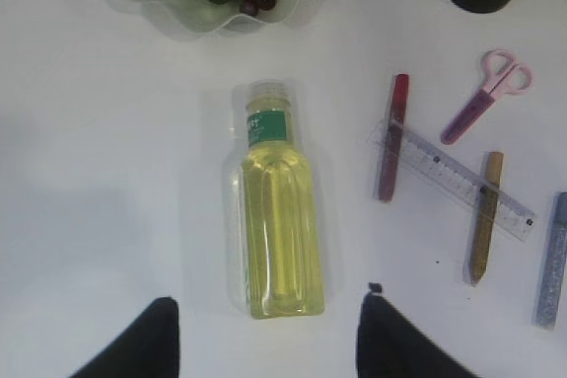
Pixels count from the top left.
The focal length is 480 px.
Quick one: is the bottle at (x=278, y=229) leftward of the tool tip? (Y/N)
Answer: N.
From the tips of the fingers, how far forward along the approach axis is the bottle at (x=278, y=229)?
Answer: 258 mm.
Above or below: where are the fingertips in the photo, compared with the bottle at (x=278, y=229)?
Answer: Below.
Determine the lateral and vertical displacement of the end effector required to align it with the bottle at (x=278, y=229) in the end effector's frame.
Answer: 11 mm right / 89 mm down.
